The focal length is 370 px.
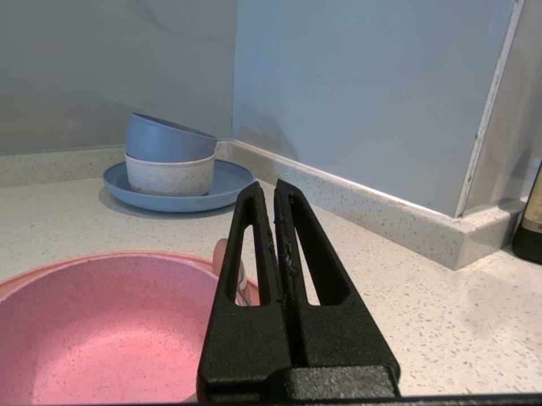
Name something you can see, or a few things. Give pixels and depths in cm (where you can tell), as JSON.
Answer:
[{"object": "pink bowl", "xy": [109, 327], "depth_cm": 19.9}, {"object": "counter", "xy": [447, 315]}, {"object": "blue plate", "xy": [227, 188]}]

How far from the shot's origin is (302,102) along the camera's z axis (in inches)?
18.06

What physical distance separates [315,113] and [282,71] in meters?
0.08

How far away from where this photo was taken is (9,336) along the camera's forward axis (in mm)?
161

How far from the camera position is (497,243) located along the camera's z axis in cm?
36.0

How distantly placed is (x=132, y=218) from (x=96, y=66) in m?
0.27

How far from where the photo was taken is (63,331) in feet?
0.60

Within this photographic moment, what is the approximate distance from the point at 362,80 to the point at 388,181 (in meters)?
0.10

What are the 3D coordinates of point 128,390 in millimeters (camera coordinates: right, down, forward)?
(-70, 91, 171)

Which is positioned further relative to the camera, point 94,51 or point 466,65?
point 94,51

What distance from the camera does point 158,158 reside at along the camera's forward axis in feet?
1.29

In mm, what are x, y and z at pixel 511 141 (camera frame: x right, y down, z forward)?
(212, -54, 339)

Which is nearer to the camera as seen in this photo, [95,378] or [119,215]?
[95,378]

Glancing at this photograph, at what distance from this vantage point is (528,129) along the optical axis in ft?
1.16

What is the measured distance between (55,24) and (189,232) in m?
0.35

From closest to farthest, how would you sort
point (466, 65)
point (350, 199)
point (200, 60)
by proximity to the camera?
point (466, 65) → point (350, 199) → point (200, 60)

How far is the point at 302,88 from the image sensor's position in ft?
1.49

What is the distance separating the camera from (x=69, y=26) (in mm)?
473
